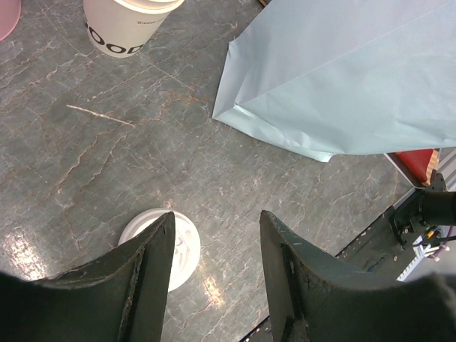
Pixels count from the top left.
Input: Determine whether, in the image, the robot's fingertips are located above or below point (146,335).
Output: above
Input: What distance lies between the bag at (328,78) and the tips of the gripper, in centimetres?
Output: 15.6 centimeters
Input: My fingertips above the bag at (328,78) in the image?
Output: no
